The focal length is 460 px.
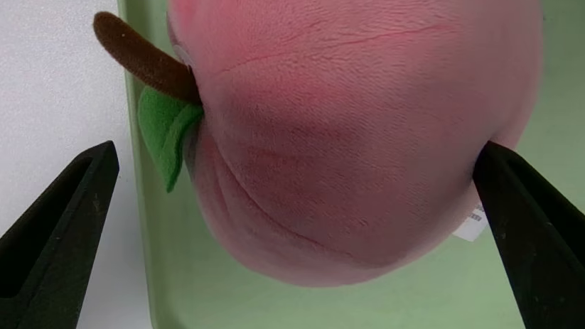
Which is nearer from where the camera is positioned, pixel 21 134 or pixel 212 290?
pixel 21 134

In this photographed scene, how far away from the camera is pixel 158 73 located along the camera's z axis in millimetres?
124

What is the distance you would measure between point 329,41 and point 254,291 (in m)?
0.157

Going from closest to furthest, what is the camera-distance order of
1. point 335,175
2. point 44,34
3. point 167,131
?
point 335,175 < point 167,131 < point 44,34

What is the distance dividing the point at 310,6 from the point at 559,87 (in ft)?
0.447

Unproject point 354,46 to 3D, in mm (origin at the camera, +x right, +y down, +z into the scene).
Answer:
(11, -21, 85)

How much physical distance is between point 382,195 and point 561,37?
122mm

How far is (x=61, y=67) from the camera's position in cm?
17.8

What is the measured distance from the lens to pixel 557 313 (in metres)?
0.085

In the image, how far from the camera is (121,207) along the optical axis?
7.92 inches

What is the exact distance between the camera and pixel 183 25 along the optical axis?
10.2 cm

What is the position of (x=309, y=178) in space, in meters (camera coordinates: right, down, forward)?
(0.003, 0.003, 0.097)

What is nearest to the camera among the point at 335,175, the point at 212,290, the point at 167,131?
the point at 335,175

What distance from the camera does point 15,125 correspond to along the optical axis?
0.187m

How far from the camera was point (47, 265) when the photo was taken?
7.6cm

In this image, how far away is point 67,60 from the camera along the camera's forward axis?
0.177 m

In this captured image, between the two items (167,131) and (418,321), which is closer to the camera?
(167,131)

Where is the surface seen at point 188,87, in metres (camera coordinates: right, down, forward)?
(-0.029, -0.021, 0.125)

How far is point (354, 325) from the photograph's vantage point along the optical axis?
224 mm

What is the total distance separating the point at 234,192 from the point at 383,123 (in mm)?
38

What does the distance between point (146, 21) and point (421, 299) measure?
0.171m

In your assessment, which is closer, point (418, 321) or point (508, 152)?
point (508, 152)
